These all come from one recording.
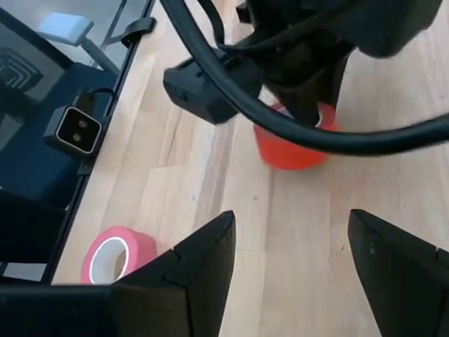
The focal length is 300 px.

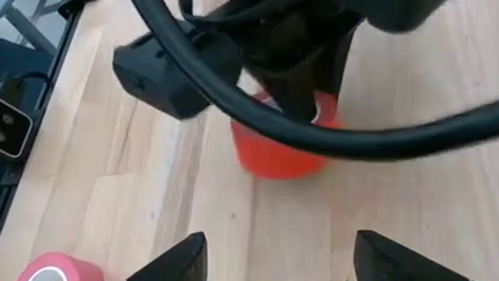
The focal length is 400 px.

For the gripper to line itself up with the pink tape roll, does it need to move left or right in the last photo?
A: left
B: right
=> A
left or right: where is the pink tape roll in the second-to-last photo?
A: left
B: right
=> A
